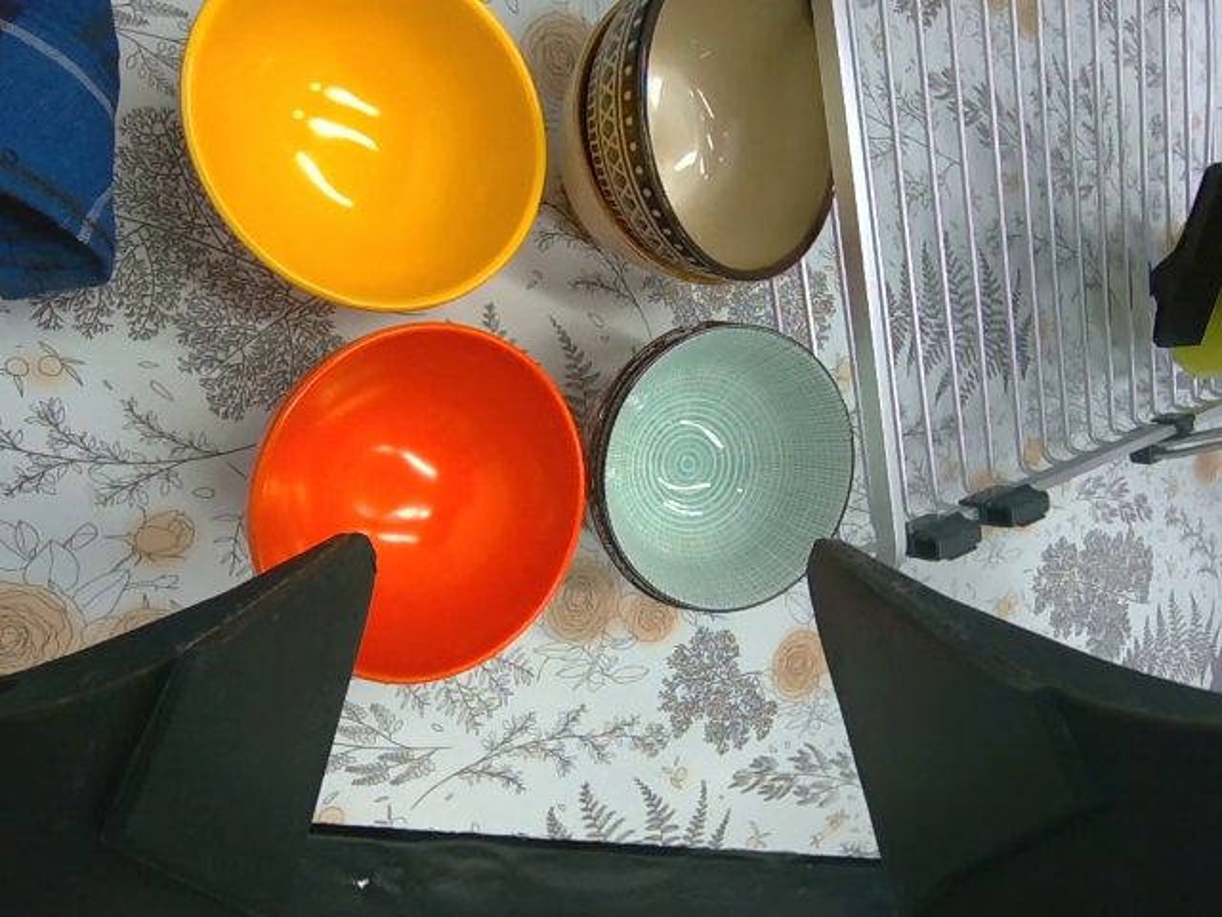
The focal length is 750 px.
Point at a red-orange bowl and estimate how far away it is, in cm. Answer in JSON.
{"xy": [430, 440], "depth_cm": 25.9}
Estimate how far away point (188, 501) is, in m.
0.27
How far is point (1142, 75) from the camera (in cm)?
50.4
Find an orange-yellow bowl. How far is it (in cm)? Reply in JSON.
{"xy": [367, 142], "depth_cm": 26.0}
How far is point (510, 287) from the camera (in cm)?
31.7
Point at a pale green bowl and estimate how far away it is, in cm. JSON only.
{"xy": [728, 463], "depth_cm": 31.8}
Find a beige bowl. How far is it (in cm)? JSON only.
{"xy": [707, 125], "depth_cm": 30.3}
